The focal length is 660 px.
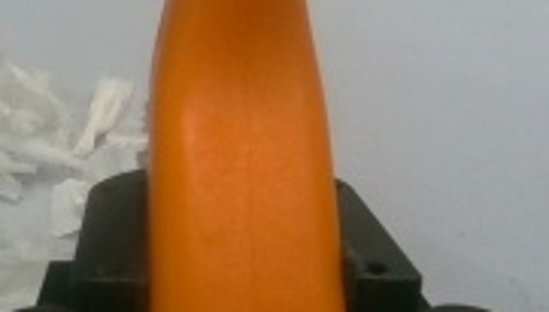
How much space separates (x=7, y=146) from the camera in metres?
0.242

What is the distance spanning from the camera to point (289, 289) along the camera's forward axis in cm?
7.7

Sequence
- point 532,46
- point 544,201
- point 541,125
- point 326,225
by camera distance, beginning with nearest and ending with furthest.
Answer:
point 326,225 < point 544,201 < point 541,125 < point 532,46

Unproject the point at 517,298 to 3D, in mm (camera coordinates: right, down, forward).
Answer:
(73, 45, 218)

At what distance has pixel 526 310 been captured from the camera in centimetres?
21.5

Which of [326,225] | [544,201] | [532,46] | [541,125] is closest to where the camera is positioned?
[326,225]

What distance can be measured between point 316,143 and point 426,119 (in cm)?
19.5

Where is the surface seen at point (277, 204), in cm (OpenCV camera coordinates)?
(0.0, 0.6, 8.2)

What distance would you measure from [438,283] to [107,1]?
22.0cm

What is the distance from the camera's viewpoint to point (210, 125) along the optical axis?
86 mm

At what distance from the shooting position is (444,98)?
0.284 m

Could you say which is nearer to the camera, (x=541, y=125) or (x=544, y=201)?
(x=544, y=201)

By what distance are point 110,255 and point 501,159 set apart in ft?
0.680

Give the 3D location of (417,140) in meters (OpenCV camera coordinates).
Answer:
(0.053, -0.005, 0.267)

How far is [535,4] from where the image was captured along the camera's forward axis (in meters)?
0.328

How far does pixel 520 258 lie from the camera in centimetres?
22.8

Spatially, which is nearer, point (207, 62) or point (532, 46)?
point (207, 62)

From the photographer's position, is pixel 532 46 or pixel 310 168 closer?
pixel 310 168

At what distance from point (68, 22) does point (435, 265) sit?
8.44 inches

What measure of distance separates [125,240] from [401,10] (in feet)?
0.877

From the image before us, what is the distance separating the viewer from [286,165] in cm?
8.5

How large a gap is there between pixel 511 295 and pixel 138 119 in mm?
154

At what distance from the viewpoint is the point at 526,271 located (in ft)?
0.739
